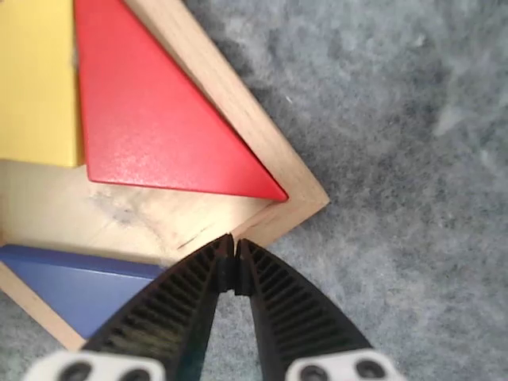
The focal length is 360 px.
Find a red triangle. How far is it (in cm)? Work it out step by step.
Position in the image: (152, 120)
Opposite edges: (89, 179), (195, 87)
Size in pixels = sqrt((195 - 89)^2 + (179 - 87)^2) = 140 px
True size: about 4.8 cm
Distance = focal length * true size / size in pixels = 360 * 4.8 / 140 = 12.3 cm
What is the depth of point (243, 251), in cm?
11.8
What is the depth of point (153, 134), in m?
0.12
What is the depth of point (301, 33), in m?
0.12
